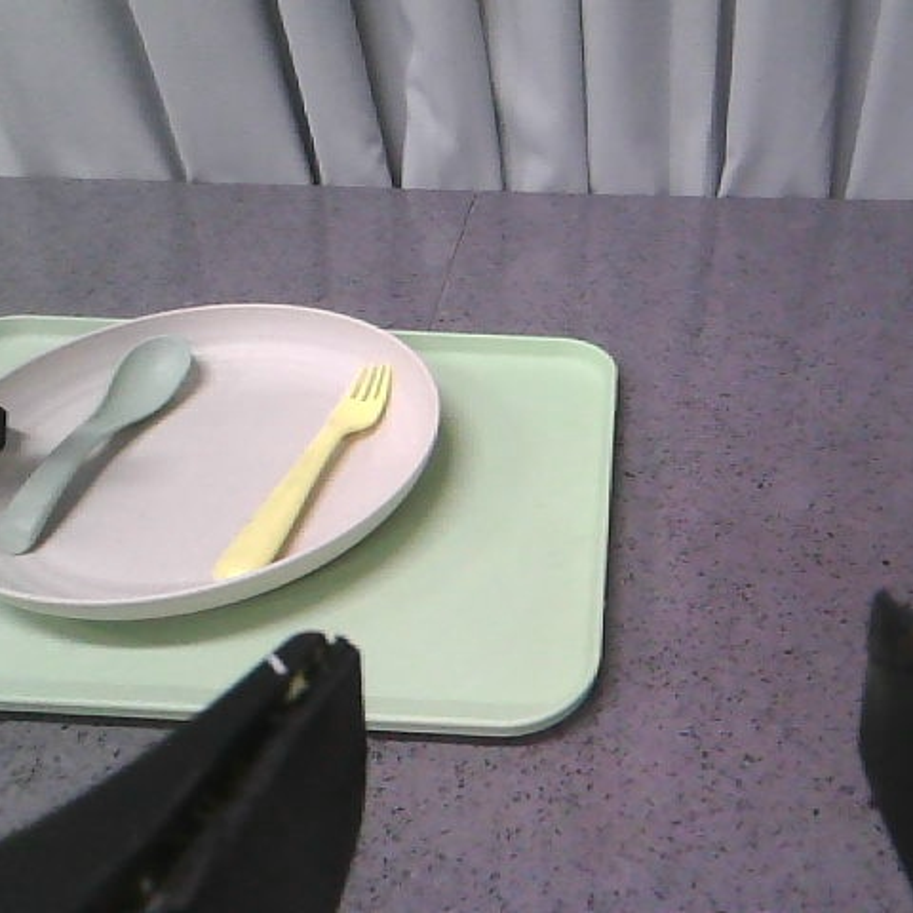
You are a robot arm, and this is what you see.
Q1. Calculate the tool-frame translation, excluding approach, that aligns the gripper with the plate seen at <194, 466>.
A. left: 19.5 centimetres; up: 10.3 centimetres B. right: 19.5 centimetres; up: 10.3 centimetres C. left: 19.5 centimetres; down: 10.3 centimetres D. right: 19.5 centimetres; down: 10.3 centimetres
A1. C.

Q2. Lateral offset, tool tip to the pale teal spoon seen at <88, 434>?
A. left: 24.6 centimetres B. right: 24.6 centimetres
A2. A.

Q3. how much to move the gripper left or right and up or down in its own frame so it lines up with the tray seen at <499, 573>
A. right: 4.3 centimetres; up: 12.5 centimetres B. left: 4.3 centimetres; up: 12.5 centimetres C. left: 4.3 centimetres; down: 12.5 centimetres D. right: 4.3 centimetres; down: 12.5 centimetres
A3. C.

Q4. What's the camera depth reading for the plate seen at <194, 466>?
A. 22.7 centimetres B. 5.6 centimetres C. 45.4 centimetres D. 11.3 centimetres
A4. C.

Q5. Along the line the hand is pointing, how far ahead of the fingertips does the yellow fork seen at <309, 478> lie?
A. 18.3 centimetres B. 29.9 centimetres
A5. B.

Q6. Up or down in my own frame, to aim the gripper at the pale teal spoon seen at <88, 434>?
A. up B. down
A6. B.

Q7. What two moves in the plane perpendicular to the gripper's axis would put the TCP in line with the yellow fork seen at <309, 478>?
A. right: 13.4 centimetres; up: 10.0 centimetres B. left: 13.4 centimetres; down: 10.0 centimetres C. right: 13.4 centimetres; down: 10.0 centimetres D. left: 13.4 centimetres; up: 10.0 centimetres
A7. B.

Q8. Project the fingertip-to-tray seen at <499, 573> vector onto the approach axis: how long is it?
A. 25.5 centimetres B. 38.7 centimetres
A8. A.

